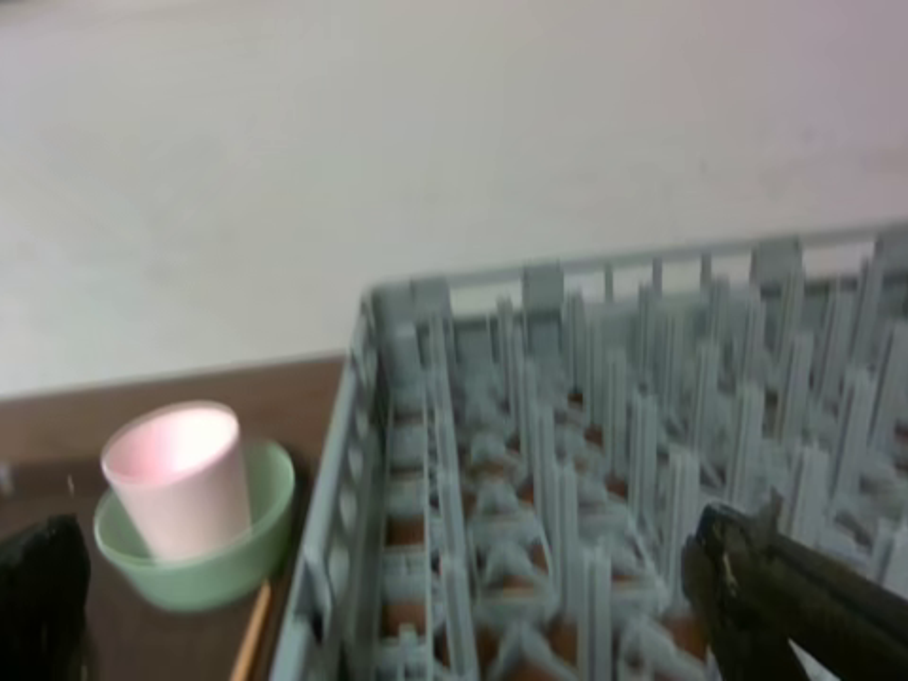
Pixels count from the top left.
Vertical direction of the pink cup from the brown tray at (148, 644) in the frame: up
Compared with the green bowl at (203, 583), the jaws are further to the right in the image.
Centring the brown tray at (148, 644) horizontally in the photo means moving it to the right.
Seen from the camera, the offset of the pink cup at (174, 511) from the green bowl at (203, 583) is 1 cm left, 4 cm up and 0 cm back.
